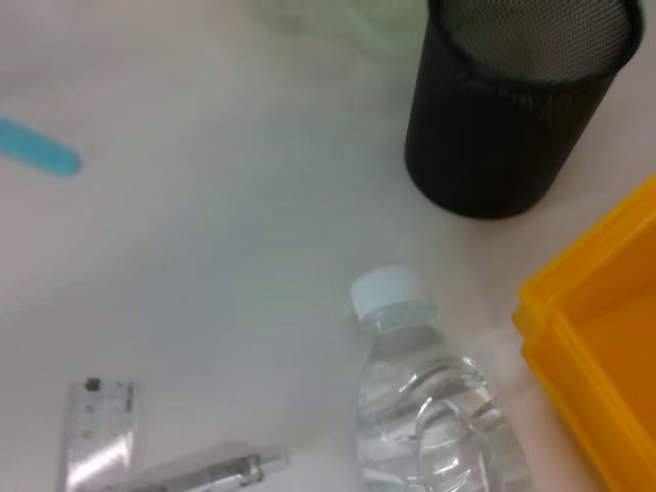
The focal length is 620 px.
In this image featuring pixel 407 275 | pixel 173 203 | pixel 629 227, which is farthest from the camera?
pixel 173 203

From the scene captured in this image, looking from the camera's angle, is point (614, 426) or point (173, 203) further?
point (173, 203)

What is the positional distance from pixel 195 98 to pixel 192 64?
2.6 centimetres

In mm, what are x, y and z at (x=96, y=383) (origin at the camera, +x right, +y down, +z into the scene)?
(-103, 59, 271)

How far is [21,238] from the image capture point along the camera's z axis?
30.5 cm

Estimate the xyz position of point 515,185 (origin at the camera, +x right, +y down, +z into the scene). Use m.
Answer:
(0.083, -0.029, 0.288)

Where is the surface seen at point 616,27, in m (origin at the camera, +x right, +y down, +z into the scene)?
(0.112, -0.088, 0.249)

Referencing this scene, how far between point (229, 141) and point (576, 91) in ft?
0.582

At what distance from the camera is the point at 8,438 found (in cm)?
26.1

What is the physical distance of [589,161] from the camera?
33.0 cm

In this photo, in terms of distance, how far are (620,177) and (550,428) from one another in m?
0.140

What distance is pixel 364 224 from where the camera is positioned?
311mm

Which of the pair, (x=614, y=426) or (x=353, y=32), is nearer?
(x=614, y=426)

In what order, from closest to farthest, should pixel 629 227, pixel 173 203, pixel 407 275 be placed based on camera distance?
pixel 629 227, pixel 407 275, pixel 173 203

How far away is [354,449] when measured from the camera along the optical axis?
0.856 ft

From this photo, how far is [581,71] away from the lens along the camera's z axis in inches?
10.83

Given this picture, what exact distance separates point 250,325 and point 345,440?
67 millimetres

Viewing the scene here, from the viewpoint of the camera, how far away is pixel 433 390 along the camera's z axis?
0.237m

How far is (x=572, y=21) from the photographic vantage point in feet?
0.885

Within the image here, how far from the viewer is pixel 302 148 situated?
1.089ft

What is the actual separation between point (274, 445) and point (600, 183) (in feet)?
0.685

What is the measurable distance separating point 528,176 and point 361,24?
153mm

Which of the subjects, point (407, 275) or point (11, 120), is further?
point (11, 120)
